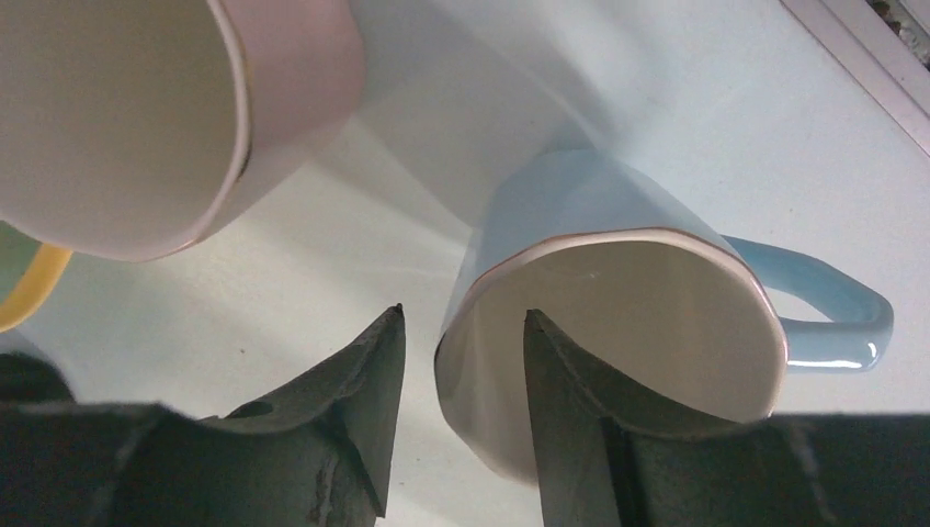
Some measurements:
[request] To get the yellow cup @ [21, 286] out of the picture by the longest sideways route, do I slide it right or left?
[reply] right
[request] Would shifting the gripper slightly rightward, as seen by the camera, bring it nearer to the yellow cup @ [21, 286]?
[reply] no
